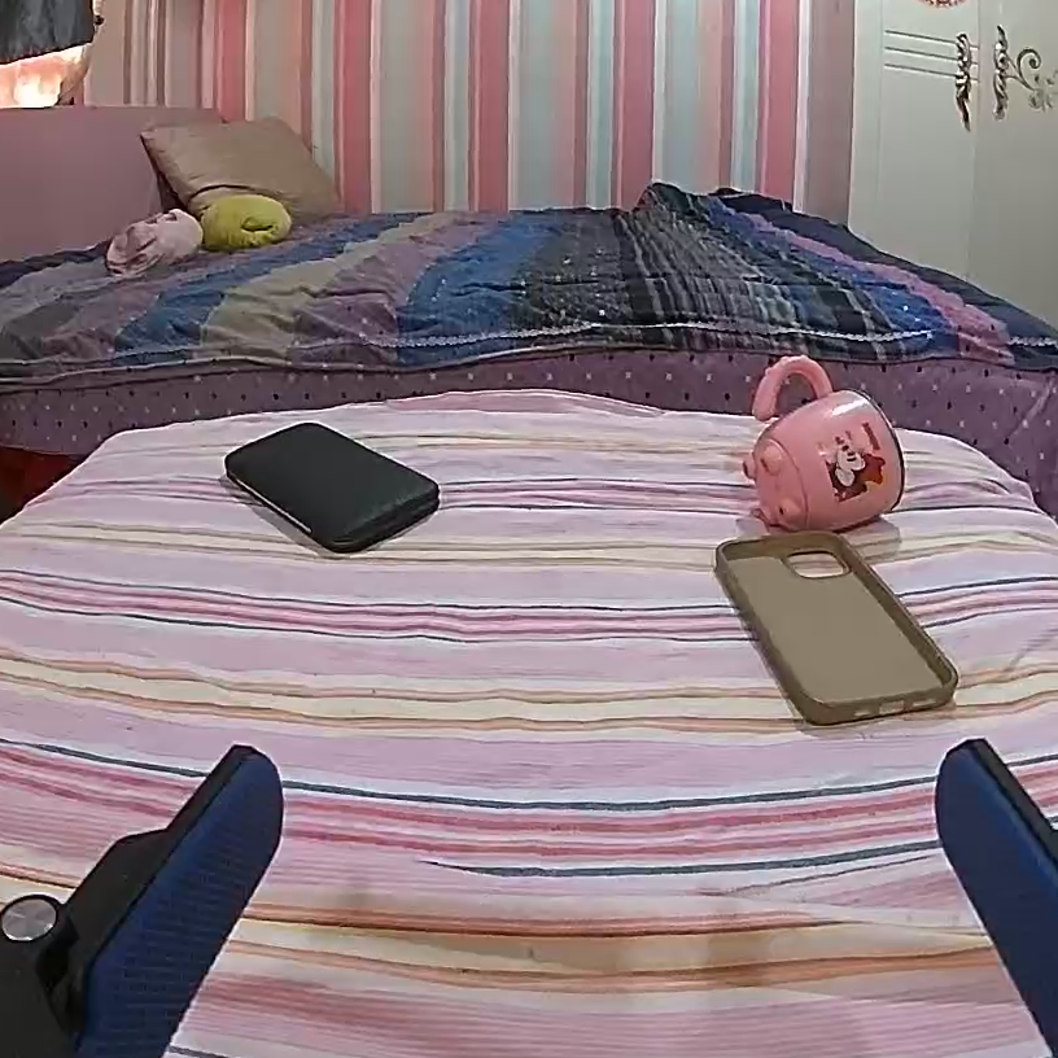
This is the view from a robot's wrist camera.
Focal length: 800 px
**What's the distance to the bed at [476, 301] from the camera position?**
I'd estimate 105.8cm.

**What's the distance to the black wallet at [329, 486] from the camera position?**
I'd estimate 47.4cm.

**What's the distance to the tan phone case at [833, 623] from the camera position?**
I'd estimate 36.9cm.

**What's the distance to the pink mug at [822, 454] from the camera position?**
I'd estimate 43.0cm.

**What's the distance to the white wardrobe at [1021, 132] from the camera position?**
I'd estimate 202.6cm.

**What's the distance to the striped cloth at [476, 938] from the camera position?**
I'd estimate 21.4cm.

